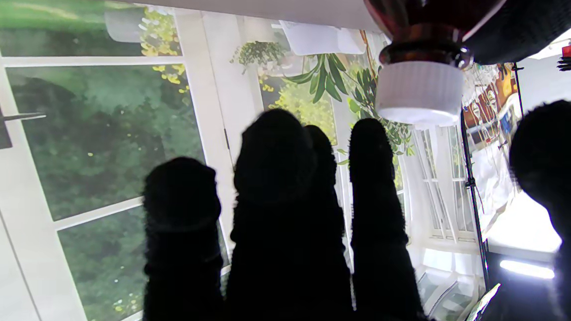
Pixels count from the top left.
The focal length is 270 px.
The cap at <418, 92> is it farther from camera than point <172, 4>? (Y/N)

N

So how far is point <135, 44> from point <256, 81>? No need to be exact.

21 cm

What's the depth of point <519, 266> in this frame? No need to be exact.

172 cm

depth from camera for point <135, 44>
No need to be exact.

42 cm

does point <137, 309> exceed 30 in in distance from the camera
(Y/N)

N

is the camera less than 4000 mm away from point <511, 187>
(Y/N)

Y

